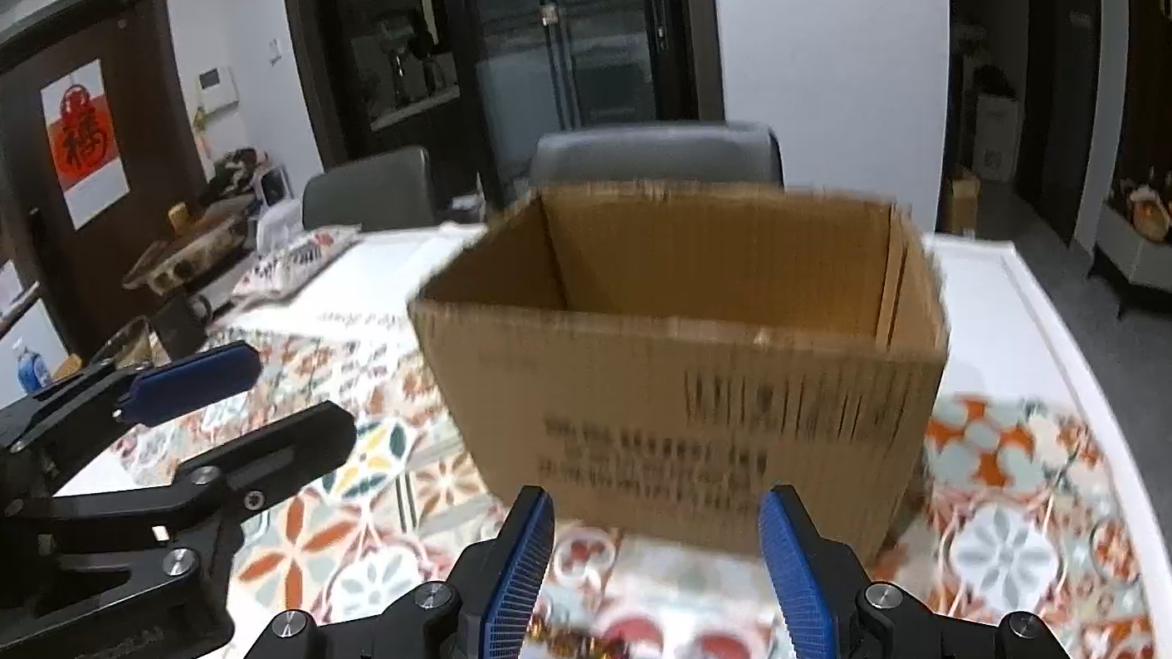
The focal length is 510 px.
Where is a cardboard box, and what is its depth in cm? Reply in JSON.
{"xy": [656, 354], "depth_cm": 18.5}
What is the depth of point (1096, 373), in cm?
128.6
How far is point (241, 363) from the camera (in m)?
0.140
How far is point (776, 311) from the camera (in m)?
0.324
